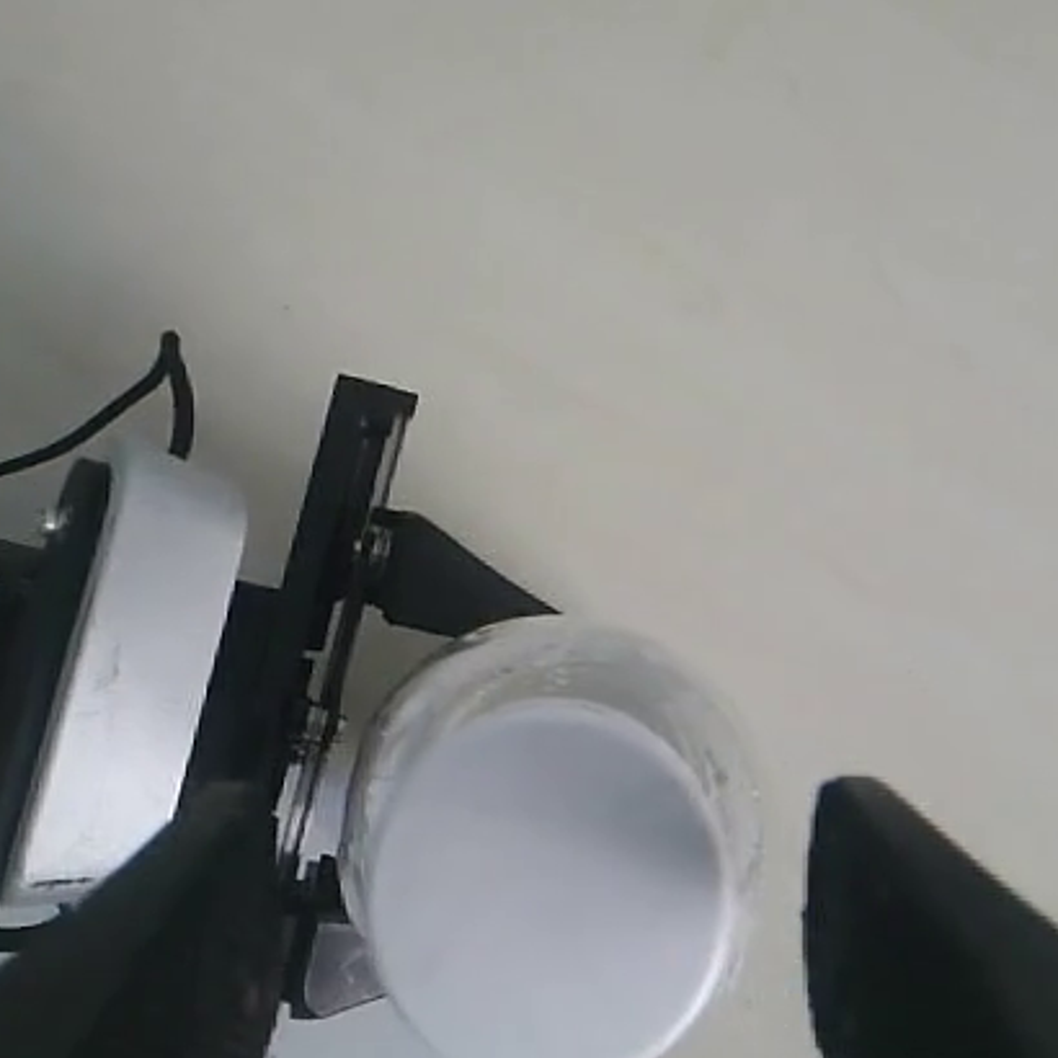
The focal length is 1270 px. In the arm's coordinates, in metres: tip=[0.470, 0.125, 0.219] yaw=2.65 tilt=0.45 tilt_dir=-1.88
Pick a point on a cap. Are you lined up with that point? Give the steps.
Cap: pixel (543, 894)
Going straight down, the gripper lands at: (553, 869)
Gap right in the image ≈ -0.001 m
Gap up in the image ≈ -0.003 m
Image right, in the arm's axes = (cos(yaw), sin(yaw)) = (cos(2.65), sin(2.65)) = (-0.882, 0.472)
Image up, in the arm's axes = (-sin(yaw), cos(yaw)) = (-0.472, -0.882)
Move = gap right × image right + gap up × image up = -0.001 × (-0.882, 0.472) + (-0.003) × (-0.472, -0.882) = (0.002, 0.002) m
Target = tip + move = (0.470, 0.125) + (0.002, 0.002) = (0.472, 0.127) m
Distance to move = √(0.002² + 0.002²) = 0.003 m
Lined up (within 0.02 m)? 0.003 < 0.02, so yes
